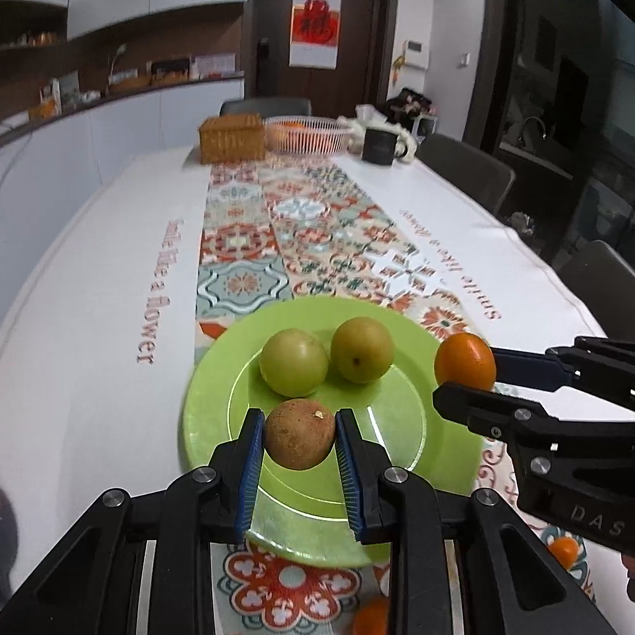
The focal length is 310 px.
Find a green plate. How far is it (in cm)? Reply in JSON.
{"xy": [213, 399], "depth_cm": 20.5}
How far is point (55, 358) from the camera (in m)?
0.237
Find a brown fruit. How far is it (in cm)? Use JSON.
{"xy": [300, 433], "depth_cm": 9.9}
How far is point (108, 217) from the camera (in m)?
0.439
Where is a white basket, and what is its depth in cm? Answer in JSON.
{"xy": [309, 133], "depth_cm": 63.8}
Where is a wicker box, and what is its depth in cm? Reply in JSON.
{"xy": [232, 137], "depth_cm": 57.9}
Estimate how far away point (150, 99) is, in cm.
110.8
